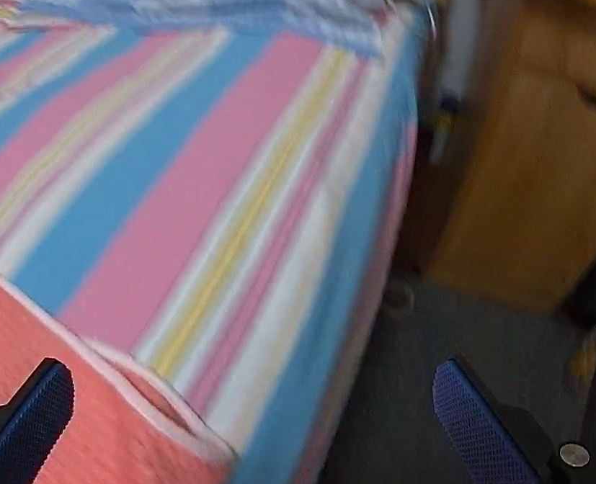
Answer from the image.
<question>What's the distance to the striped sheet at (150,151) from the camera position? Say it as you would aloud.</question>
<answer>forty-one centimetres</answer>
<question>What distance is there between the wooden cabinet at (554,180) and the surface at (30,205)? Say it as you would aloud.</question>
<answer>seventy-eight centimetres</answer>
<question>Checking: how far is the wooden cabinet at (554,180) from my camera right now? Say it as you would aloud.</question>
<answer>sixty-nine centimetres</answer>
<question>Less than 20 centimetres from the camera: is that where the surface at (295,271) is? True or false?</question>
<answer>false</answer>
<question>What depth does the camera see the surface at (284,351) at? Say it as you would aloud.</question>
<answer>thirty-one centimetres</answer>
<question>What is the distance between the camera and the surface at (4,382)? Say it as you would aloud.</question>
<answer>twenty-four centimetres</answer>
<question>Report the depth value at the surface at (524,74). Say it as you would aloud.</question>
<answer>fifty-eight centimetres</answer>
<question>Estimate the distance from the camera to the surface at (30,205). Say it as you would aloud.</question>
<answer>thirty-seven centimetres</answer>
